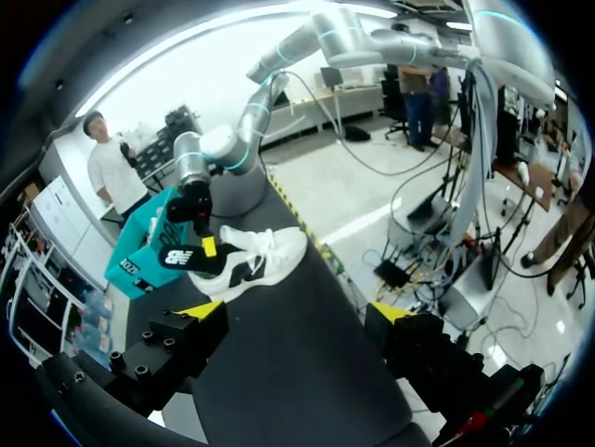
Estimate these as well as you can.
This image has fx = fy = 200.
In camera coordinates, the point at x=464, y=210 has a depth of 63.0 centimetres.
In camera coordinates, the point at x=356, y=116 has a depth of 344.9 centimetres.
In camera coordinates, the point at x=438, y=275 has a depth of 85.5 centimetres.
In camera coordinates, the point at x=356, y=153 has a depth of 249.8 centimetres.
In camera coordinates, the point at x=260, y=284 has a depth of 44.7 centimetres.
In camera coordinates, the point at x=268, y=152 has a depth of 332.9 centimetres.
